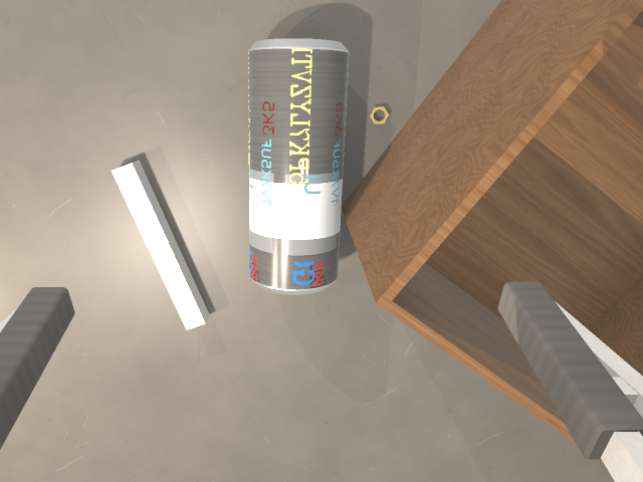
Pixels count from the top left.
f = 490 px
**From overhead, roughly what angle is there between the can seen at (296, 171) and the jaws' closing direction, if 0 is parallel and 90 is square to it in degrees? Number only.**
88

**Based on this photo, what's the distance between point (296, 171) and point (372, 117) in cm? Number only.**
7

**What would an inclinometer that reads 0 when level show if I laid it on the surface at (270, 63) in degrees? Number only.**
31

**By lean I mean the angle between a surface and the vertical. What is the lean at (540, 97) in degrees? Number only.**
0

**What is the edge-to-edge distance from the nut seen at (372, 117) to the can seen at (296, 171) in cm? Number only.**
2

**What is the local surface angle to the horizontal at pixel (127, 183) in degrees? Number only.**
0

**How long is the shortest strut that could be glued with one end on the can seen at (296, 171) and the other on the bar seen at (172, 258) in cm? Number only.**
4

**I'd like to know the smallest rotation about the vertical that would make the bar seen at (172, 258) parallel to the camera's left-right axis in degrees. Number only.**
71

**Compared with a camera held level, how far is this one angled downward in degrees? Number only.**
73

